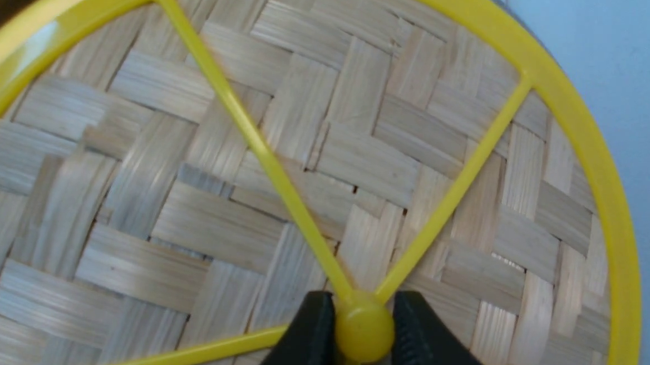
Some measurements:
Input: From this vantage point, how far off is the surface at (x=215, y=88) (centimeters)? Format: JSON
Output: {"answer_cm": 12.6}
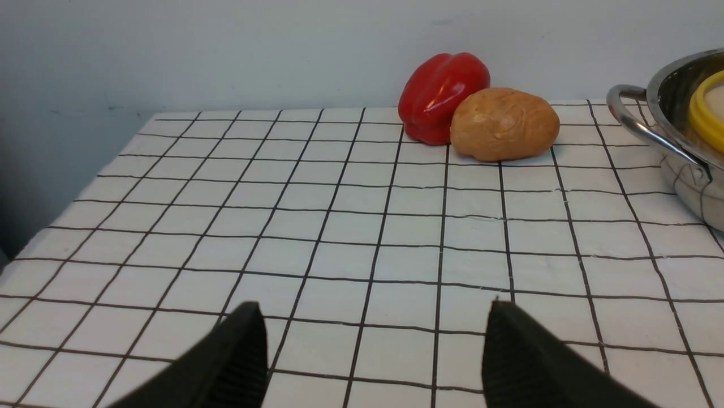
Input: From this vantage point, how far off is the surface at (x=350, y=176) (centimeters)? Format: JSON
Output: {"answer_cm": 45.8}
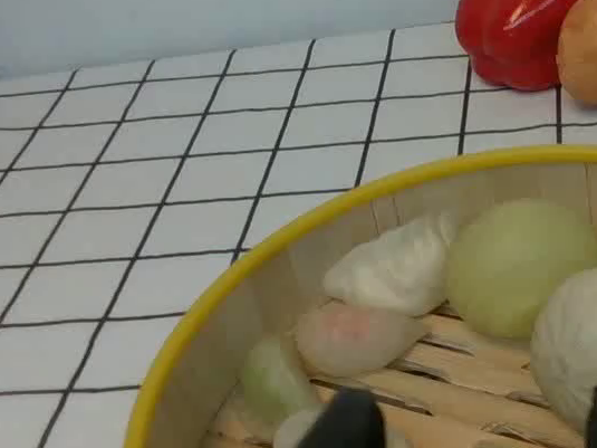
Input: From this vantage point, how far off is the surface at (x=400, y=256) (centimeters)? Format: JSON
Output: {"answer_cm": 37.3}
